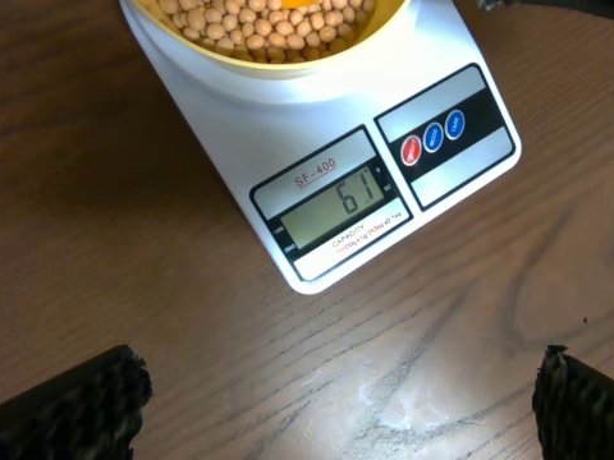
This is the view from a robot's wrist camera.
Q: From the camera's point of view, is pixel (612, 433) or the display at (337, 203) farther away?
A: I'd go with the display at (337, 203).
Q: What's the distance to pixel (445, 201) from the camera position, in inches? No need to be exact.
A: 9 in or so.
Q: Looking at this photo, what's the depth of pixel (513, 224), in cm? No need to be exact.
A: Close to 24 cm.
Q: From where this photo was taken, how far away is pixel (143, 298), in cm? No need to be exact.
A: Somewhere near 22 cm.
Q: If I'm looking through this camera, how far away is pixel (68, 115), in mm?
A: Roughly 217 mm from the viewpoint.
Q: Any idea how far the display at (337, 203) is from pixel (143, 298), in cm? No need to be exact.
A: Straight line: 11 cm.
